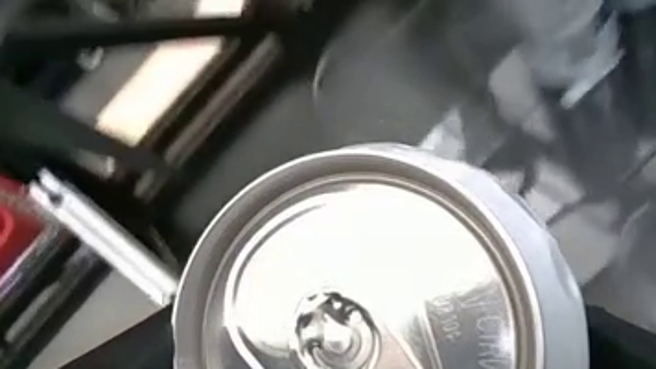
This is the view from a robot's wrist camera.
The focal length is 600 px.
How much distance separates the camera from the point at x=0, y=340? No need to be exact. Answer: 55 cm
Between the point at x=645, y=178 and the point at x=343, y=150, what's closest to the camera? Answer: the point at x=343, y=150
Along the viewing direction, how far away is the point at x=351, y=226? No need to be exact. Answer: 9 cm
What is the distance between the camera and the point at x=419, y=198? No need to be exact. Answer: 8 cm
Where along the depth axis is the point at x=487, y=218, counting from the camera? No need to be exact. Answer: 8 cm
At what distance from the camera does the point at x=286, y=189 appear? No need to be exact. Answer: 9 cm
